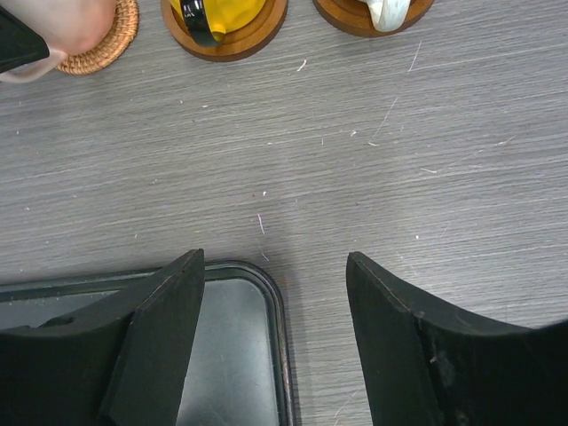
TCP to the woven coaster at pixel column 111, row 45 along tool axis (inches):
9
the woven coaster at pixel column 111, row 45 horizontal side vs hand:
left
